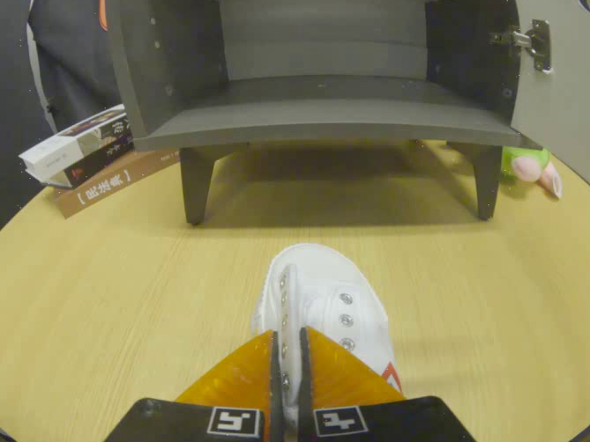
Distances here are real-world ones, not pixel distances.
The spot at pixel <114, 315> and the spot at pixel <209, 400> are 17.3 centimetres apart.
Looking through the camera, the spot at pixel <209, 400> is about 7.6 centimetres away.
In this image, the spot at pixel <73, 118> is behind the spot at pixel <114, 315> by roughly 46.3 centimetres.
Seen from the camera, the spot at pixel <481, 228> lies further off than the spot at pixel <153, 356> by about 9.5 centimetres.
The distance from the camera to the spot at pixel <223, 389> is 8.4 centimetres.
The distance between the lens and the spot at pixel <70, 354> is 15.3 centimetres.
In the real scene, the spot at pixel <73, 118> and the spot at pixel <153, 356> are separated by 93.9 centimetres, point to point.
